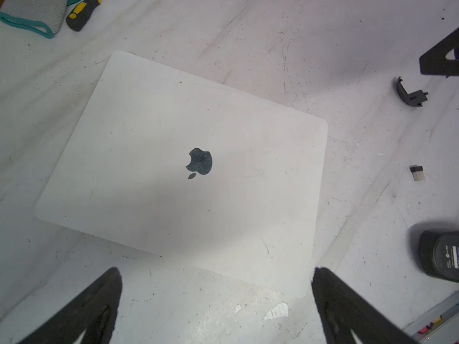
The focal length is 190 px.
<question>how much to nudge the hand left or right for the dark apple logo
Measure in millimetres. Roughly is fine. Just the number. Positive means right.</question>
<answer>-24</answer>
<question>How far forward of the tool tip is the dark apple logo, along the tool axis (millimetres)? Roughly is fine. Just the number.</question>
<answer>153</answer>
